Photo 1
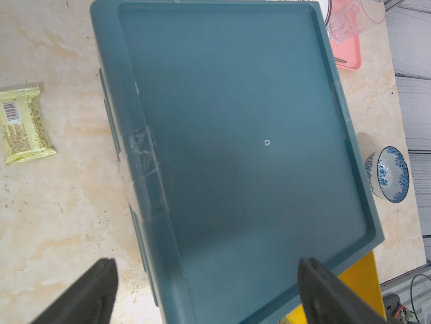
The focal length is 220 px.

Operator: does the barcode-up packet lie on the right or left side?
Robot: left
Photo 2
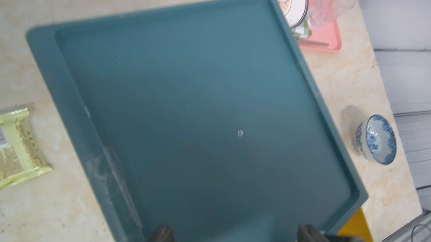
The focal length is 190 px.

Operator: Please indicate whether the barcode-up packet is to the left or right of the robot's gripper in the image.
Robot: left
